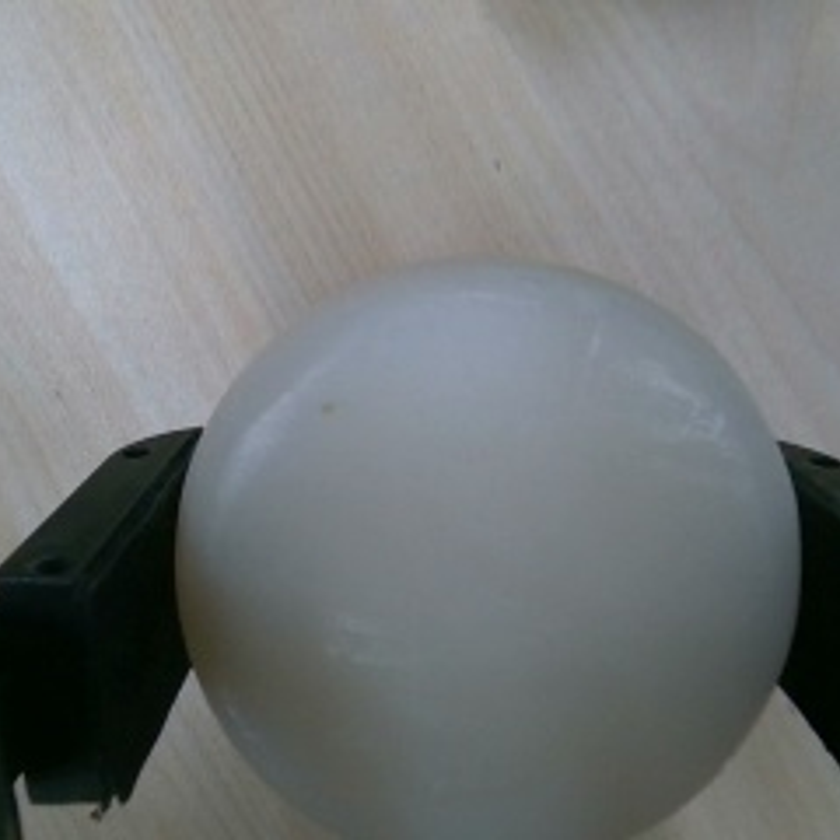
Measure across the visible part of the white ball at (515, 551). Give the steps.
Real size ~ 6.2 cm
Edges: (180, 551), (796, 551)
Size in the image = 796 - 180 = 616 px
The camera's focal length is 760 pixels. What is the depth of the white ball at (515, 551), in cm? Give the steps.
Distance from the camera = focal length * real size / size in the image = 760 * 6.2 / 616 = 7.6 cm
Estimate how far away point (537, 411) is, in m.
0.070
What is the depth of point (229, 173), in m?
0.141
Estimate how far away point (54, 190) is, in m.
0.142
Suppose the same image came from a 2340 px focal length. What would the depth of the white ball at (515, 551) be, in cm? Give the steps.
Distance from the camera = focal length * real size / size in the image = 2340 * 6.2 / 616 = 23.6 cm
